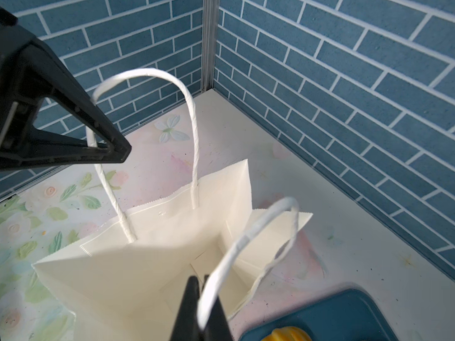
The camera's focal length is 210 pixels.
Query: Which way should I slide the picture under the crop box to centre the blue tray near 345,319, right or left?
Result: left
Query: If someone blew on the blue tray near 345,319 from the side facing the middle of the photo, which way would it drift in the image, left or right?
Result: right
